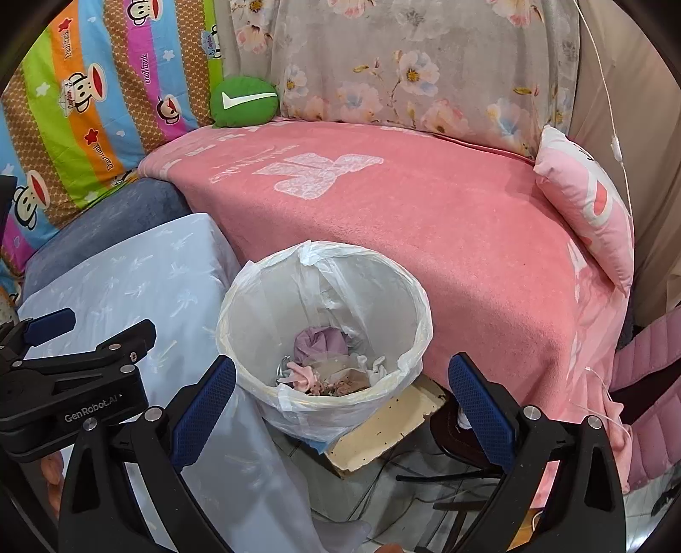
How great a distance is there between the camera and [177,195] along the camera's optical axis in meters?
0.727

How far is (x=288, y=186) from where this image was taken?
471mm

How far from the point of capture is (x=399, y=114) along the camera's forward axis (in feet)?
2.652

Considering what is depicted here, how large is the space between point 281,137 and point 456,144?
586 mm

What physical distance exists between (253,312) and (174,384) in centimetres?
15.5

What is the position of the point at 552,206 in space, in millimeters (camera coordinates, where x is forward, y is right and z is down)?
(447, 486, -183)

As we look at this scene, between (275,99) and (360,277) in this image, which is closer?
(360,277)

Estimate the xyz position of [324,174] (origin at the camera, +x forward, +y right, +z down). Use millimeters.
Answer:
(516, -38, -233)

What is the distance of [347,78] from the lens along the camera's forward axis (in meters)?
0.787

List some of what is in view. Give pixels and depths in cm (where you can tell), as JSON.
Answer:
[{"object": "plastic liner", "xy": [264, 298], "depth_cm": 37.9}, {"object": "pink pillow", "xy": [583, 200]}, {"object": "pink blanket", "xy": [425, 204], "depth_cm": 42.8}, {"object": "green cushion", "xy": [244, 102], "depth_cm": 96.8}]

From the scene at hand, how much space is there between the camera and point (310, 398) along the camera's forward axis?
0.221m

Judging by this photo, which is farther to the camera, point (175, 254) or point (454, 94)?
point (454, 94)

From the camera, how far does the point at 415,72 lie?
2.104ft

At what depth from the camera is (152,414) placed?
6.3 centimetres

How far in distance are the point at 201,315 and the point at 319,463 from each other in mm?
733

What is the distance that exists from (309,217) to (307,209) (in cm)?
1.9

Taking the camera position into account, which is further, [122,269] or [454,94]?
[454,94]

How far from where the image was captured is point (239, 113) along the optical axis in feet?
3.249
